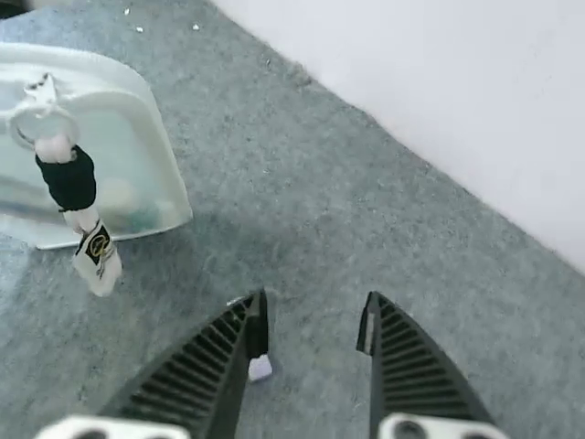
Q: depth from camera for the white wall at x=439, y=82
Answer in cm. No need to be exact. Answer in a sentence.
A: The white wall at x=439, y=82 appears at a camera distance of 39 cm.
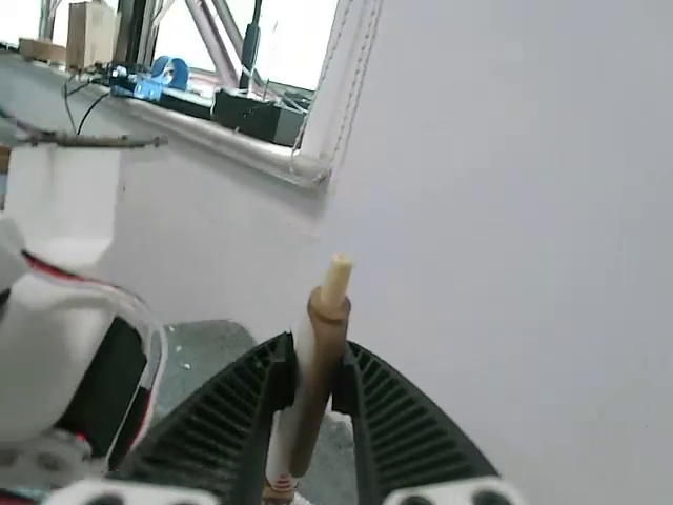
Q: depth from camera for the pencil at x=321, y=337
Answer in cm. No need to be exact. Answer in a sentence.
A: The pencil at x=321, y=337 appears at a camera distance of 12 cm.
